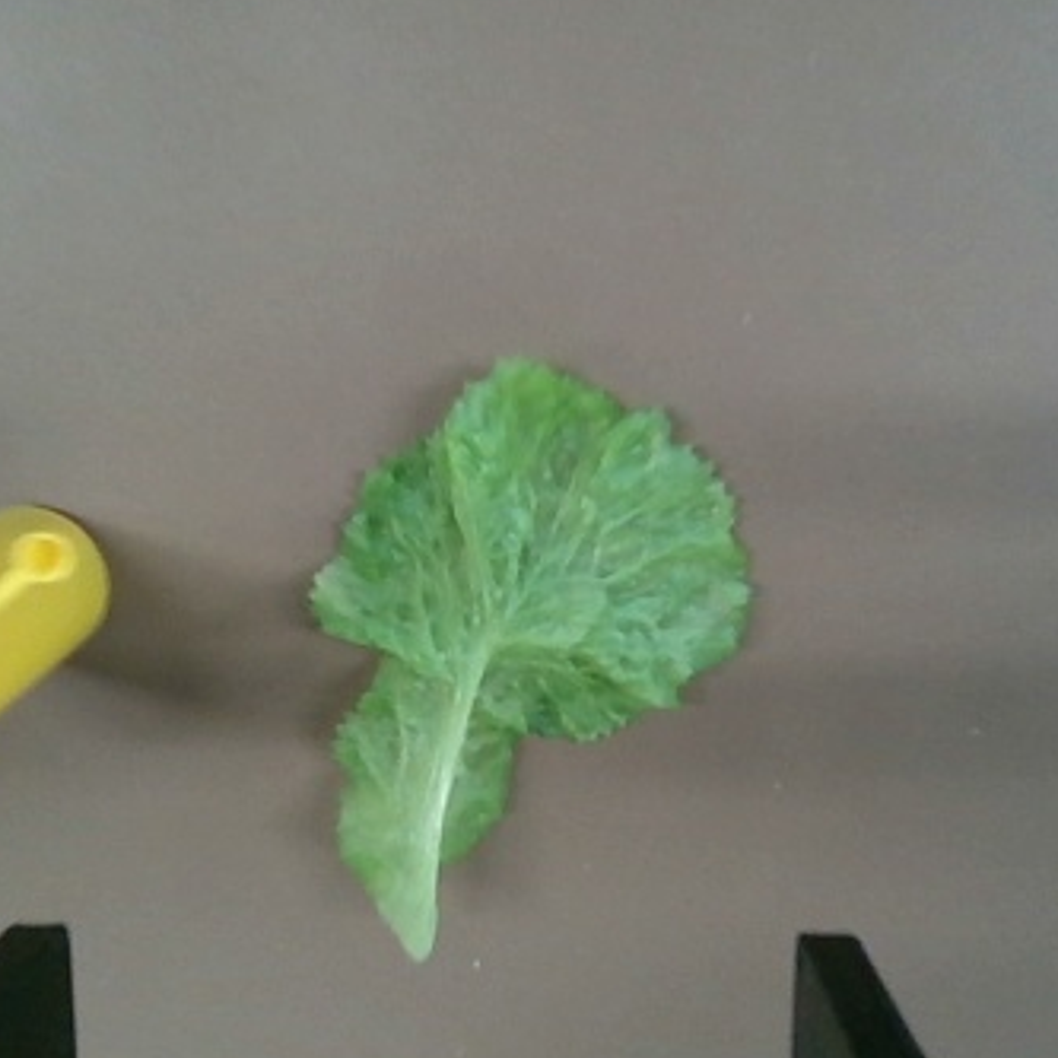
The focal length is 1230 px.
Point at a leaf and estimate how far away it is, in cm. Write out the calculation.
Pixel: (541, 570)
Opposite edges: (343, 770), (671, 442)
Size in the image = sqrt((671 - 343)^2 + (770 - 442)^2) = 464 px
Physical size ≈ 13.7 cm
Distance = focal length * physical size / size in the image = 1230 * 13.7 / 464 = 36.3 cm
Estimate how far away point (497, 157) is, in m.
0.35
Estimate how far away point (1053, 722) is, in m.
0.38
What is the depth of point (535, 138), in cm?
34.5
